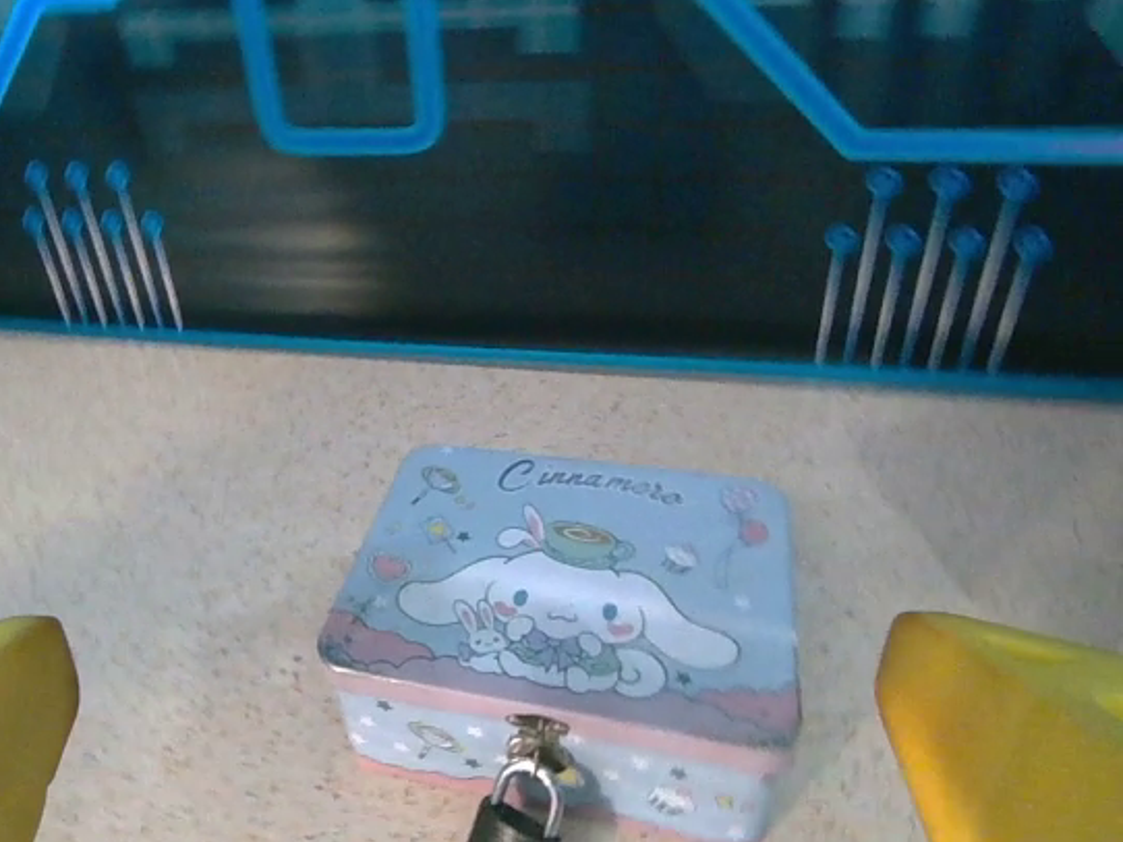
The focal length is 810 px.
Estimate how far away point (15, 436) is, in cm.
55.5
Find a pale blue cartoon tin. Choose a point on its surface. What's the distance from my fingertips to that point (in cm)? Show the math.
Where the fingertips would meet: pixel (475, 658), depth ≈ 9.3 cm
Pale blue cartoon tin: pixel (574, 619), depth ≈ 30.7 cm
Forward = object depth - fingertip depth = 30.7 - 9.3 = 21.4 cm
Right of the fingertips ≈ 4.1 cm
Down from the fingertips ≈ 6.5 cm
Straight-line distance = √(forward² + right² + down²) = √(21.4² + 4.1² + 6.5²) = 22.7 cm
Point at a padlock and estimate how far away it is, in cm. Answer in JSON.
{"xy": [516, 809], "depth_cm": 30.0}
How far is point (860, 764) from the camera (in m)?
0.325
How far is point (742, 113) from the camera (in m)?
0.491
